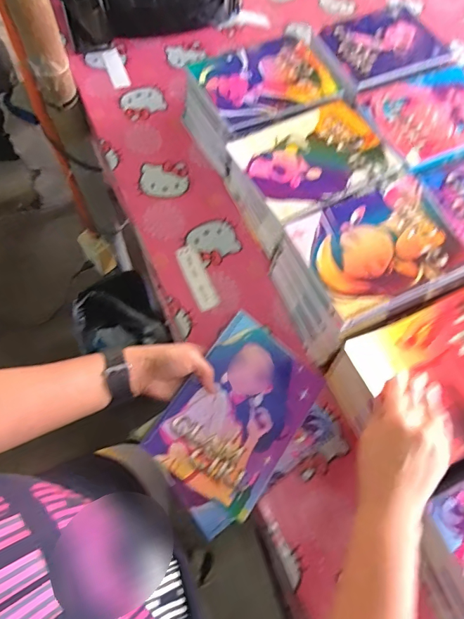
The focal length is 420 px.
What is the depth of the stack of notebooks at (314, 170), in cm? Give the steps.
Endpoints: (252, 185), (376, 134)
True size ≈ 20.1 cm
Size in the image = √((376 - 252)² + (185 - 134)²) = 134 px
Distance from the camera = focal length · true size / size in the image = 420 · 20.1 / 134 = 63.0 cm
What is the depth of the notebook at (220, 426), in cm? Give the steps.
Endpoints: (292, 354), (182, 502)
True size ≈ 22.1 cm
Size in the image = √((292 - 182)² + (502 - 354)²) = 184 px
Distance from the camera = focal length · true size / size in the image = 420 · 22.1 / 184 = 50.4 cm
